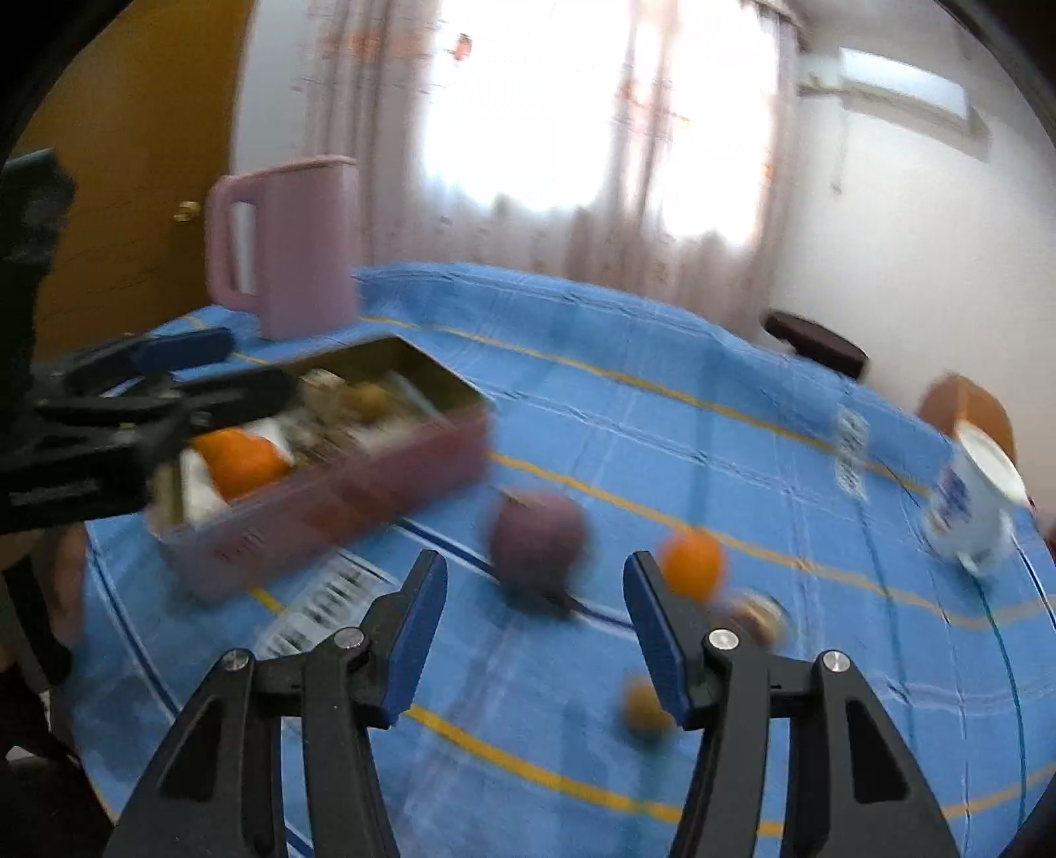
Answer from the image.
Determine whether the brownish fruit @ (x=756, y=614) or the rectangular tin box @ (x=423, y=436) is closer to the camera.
the brownish fruit
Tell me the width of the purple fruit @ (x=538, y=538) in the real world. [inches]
~1.5 inches
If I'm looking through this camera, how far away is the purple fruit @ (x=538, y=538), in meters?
~0.155 meters
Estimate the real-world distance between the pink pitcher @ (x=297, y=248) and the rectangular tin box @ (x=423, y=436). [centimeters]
~33.3 centimeters
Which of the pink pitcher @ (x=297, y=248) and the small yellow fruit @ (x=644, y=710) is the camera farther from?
the pink pitcher
